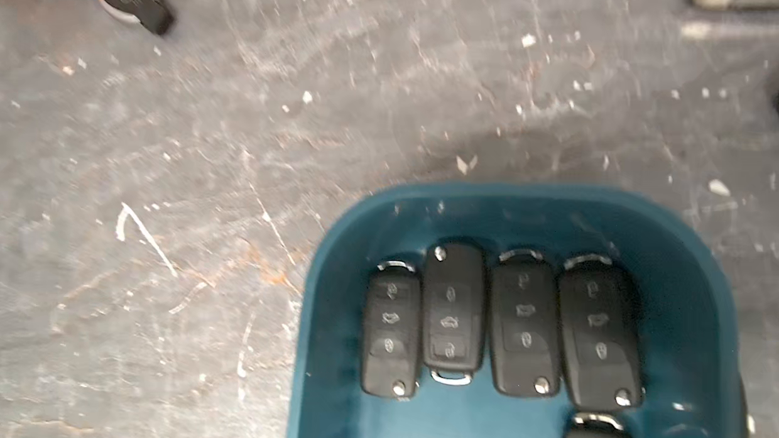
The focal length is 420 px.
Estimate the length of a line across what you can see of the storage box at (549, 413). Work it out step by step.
Physical size ~ 17.1 cm
Edges: (290, 413), (743, 413)
Apparent size = 743 - 290 = 453 px
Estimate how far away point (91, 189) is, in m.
0.319
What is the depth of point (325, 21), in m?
0.277
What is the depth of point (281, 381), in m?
0.262
